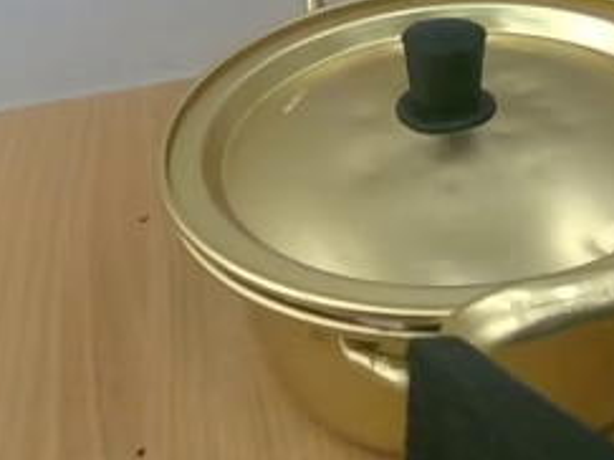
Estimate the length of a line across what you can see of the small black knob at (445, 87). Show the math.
True span: about 3.1 cm
Edge pixels: (445, 18), (445, 132)
Span in the image = 132 - 18 = 114 px
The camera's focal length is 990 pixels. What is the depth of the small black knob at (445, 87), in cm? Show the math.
Distance = focal length * true span / span in the image = 990 * 3.1 / 114 = 26.9 cm
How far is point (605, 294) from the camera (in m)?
0.188
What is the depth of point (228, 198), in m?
0.281
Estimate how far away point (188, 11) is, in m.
0.477
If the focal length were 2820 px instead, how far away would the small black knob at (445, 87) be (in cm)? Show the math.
Distance = focal length * true span / span in the image = 2820 * 3.1 / 114 = 76.7 cm
